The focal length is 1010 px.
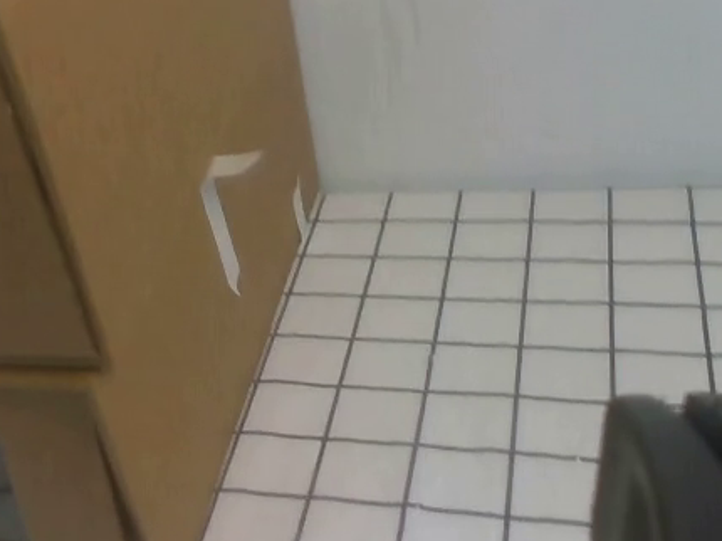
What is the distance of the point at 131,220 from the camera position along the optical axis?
0.38m

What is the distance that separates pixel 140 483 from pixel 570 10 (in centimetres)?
38.8

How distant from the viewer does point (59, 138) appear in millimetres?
325

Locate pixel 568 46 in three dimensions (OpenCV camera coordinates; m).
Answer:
(0.127, -0.138, 0.638)

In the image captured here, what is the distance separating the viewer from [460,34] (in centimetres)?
64.6

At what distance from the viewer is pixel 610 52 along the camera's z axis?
25.09 inches

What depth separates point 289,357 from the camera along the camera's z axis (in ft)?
1.94

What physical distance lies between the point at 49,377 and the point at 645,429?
306 millimetres

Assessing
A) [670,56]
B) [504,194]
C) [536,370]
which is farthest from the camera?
[504,194]

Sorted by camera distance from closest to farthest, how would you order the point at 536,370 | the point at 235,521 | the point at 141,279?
the point at 141,279
the point at 235,521
the point at 536,370

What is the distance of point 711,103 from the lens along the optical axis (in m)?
0.65

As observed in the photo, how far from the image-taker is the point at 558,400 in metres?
0.54

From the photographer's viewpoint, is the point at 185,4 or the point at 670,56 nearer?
the point at 185,4

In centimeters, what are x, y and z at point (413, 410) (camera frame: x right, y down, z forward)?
(2.8, 7.5, 54.6)

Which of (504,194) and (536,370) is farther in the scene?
(504,194)

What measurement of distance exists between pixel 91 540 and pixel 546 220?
1.220ft

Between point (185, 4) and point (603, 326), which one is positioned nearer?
point (185, 4)

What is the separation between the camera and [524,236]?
66.2 centimetres

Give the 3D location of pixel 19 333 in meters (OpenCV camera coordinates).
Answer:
(-0.124, 0.023, 0.362)

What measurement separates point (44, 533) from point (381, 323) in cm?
24.8

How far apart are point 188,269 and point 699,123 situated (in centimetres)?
36.3

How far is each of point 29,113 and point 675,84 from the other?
1.480ft

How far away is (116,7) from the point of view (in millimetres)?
372
